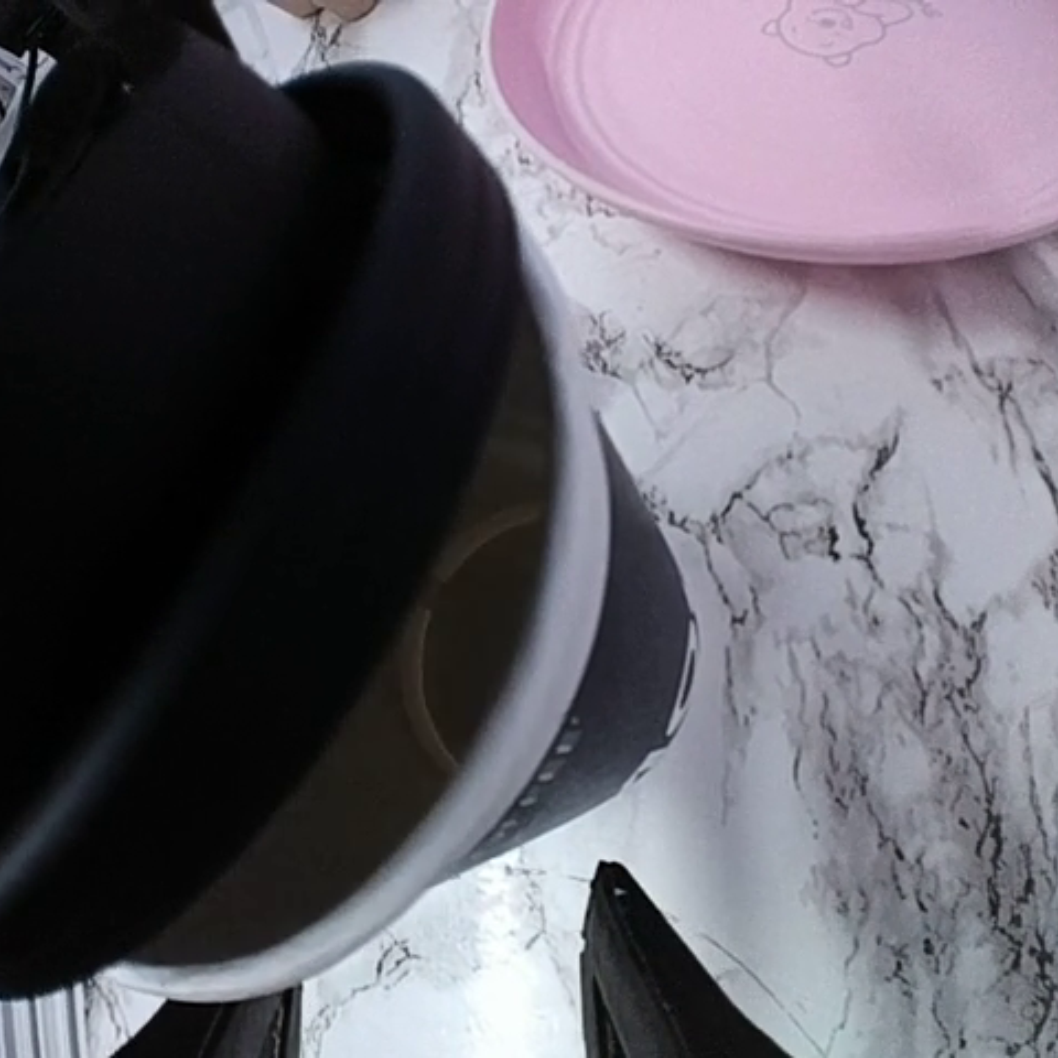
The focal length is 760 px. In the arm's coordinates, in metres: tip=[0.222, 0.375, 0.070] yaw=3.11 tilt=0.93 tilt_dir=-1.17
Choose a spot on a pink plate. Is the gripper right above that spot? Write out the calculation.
Pink plate: pixel (807, 131)
Going straight down, the gripper lands at: (442, 908)
Offset right in the picture ≈ 0.078 m
Offset up in the picture ≈ 0.160 m
Picture right, in the arm's axes = (cos(yaw), sin(yaw)) = (cos(3.11), sin(3.11)) = (-1.000, 0.032)
Picture up, in the arm's axes = (-sin(yaw), cos(yaw)) = (-0.032, -1.000)
Move = offset right × picture right + offset up × picture up = 0.078 × (-1.000, 0.032) + 0.160 × (-0.032, -1.000) = (-0.083, -0.158) m
Target = tip + move = (0.222, 0.375) + (-0.083, -0.158) = (0.139, 0.217) m
Length of the move = √((-0.083)² + (-0.158)²) = 0.178 m
Lined up (within 0.02 m)? 0.178 ≥ 0.02, so no
